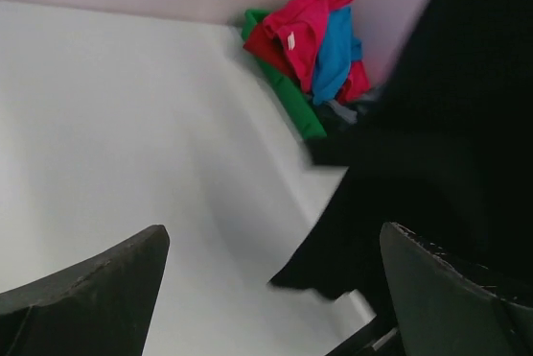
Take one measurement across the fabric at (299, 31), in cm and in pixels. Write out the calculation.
Actual size ≈ 13.0 cm
Edge pixels: (267, 16), (321, 41)
Size in the image = √((321 − 267)² + (41 − 16)²) = 60 px
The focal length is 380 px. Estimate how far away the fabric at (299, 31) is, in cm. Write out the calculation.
Distance from the camera = focal length × actual size ÷ size in the image = 380 × 13.0 ÷ 60 = 82.3 cm
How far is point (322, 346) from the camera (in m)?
0.57
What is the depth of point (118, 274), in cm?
10.4
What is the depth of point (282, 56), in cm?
77.5
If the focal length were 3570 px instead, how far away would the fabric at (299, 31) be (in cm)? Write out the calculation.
Distance from the camera = focal length × actual size ÷ size in the image = 3570 × 13.0 ÷ 60 = 773.5 cm
